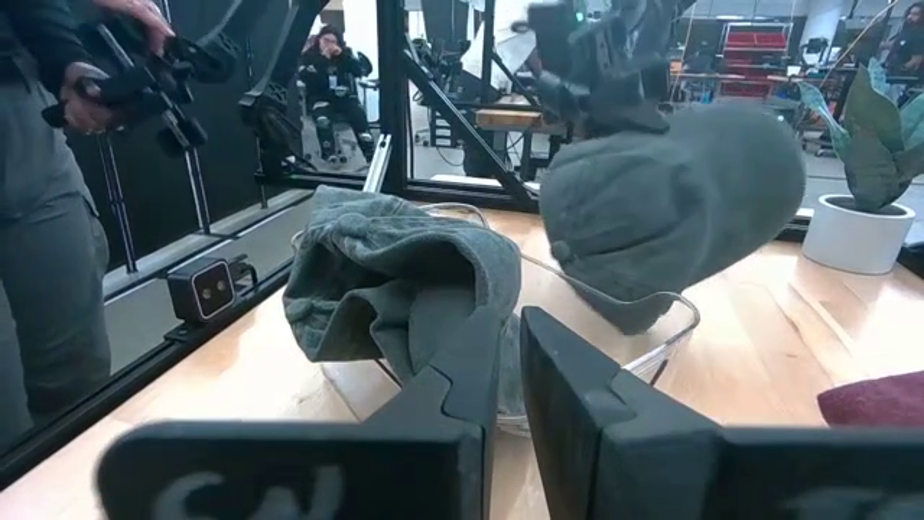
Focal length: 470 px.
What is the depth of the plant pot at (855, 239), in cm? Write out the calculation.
Physical size ≈ 7.9 cm
Edges: (851, 270), (862, 212)
Size in pixels = √((862 − 851)² + (270 − 212)²) = 59 px
Distance from the camera = focal length × physical size ÷ size in pixels = 470 × 7.9 ÷ 59 = 62.9 cm
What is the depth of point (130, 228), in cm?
269.4
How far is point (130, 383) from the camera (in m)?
0.352
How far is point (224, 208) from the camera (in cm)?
345.0
